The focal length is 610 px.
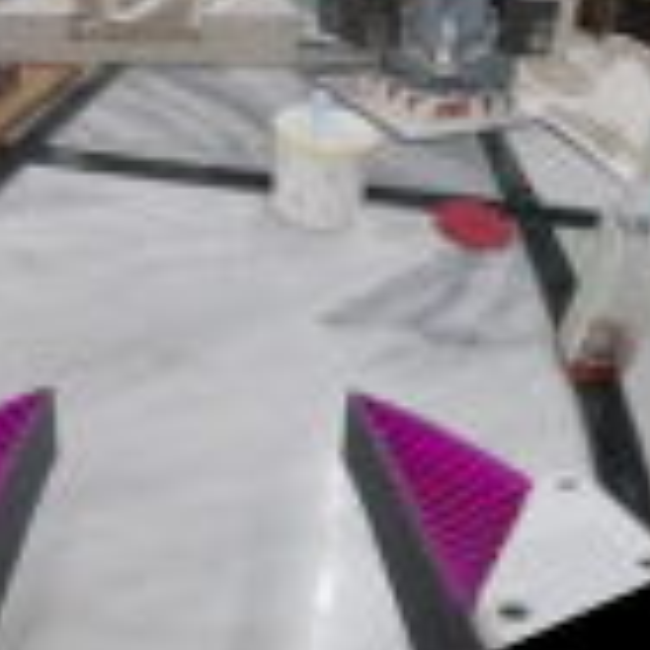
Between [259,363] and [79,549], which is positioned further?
[259,363]

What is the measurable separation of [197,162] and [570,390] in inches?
18.36

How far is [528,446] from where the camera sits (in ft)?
1.338

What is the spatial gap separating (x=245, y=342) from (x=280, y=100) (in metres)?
0.505

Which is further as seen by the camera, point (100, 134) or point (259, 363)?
point (100, 134)

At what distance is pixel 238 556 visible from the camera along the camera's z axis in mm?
322

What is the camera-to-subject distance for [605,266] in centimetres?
40.6

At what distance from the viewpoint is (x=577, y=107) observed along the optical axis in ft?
3.079

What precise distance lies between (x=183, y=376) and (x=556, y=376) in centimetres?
28.7

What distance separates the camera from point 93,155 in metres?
0.644

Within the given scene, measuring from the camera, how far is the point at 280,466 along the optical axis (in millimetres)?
375

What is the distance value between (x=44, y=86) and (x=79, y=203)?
32.3 centimetres

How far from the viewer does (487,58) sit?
2.646 ft

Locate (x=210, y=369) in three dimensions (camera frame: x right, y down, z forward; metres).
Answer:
(-0.079, 0.033, 0.426)

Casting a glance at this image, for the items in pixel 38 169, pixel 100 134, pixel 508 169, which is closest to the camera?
pixel 38 169

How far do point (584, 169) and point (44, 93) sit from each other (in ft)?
2.531

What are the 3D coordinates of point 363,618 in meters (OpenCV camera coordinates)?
(0.028, 0.163, 0.302)

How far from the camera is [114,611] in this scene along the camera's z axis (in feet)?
0.922

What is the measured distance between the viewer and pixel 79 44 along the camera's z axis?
86.0 centimetres

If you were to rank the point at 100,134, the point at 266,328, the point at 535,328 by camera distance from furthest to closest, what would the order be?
the point at 100,134
the point at 535,328
the point at 266,328

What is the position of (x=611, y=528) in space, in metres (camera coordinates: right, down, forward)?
(0.054, 0.041, 0.097)

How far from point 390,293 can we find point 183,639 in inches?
13.13

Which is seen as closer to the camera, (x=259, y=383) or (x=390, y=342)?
(x=259, y=383)
